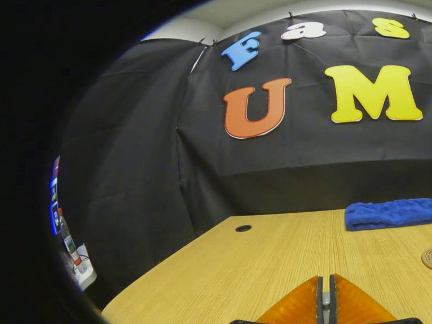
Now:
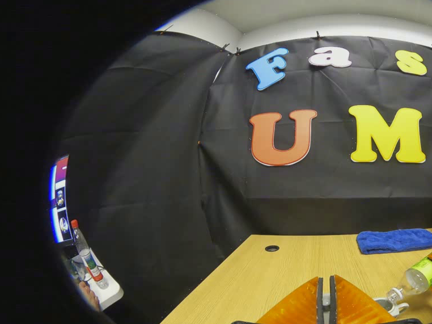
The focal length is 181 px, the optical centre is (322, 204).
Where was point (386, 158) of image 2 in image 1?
[375, 115]
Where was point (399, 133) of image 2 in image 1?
[387, 89]
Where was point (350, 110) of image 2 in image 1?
[326, 71]
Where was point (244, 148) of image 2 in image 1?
[218, 126]
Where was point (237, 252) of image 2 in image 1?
[206, 234]
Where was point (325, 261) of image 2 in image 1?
[297, 240]
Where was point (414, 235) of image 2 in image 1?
[417, 205]
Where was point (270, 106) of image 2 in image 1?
[244, 83]
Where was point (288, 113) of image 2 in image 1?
[261, 85]
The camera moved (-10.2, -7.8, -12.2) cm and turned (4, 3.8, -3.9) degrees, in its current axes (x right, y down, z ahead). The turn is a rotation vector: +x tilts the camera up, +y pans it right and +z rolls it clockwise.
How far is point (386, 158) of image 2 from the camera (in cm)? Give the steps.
In image 1: (375, 115)
Lens distortion: too large to triangulate
Depth ~ 70.0 cm
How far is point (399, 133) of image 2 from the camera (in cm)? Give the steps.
In image 1: (387, 89)
Lens distortion: too large to triangulate
Depth ~ 68.1 cm
